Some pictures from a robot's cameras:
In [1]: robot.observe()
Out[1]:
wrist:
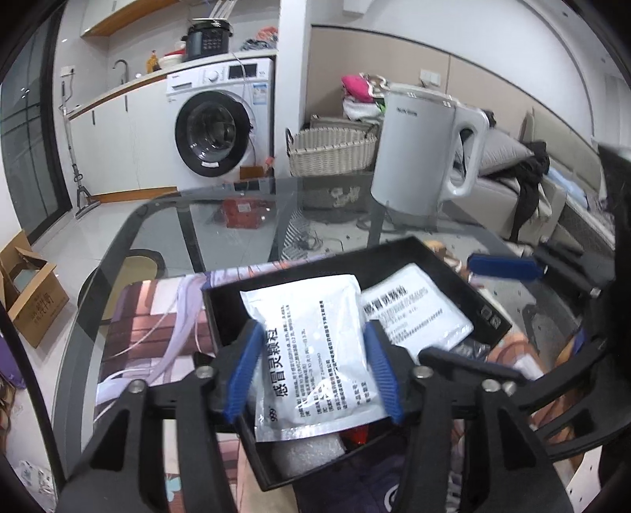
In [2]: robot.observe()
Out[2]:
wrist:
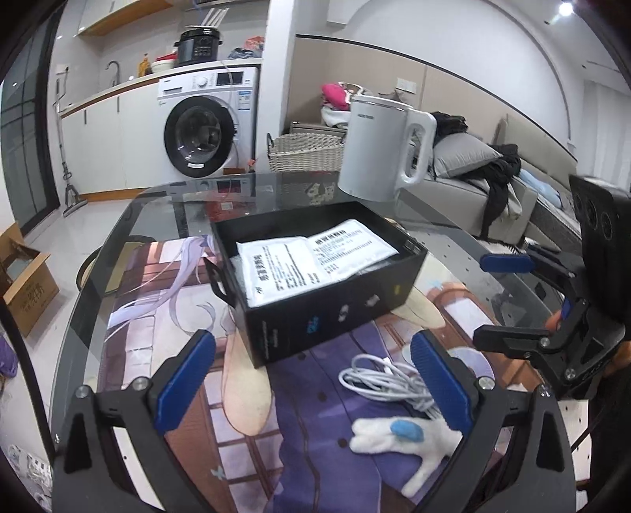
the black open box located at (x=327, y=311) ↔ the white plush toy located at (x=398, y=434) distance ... 0.106 metres
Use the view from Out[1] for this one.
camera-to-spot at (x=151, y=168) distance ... 1.293 metres
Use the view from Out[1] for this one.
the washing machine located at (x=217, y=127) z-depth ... 1.169 metres
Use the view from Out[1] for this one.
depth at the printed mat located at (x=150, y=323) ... 0.195 metres
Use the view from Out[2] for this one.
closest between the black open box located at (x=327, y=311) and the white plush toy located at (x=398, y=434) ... the white plush toy
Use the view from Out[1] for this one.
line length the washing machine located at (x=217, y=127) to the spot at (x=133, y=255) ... 1.193 metres
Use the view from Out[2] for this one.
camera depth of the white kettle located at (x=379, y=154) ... 0.450 metres
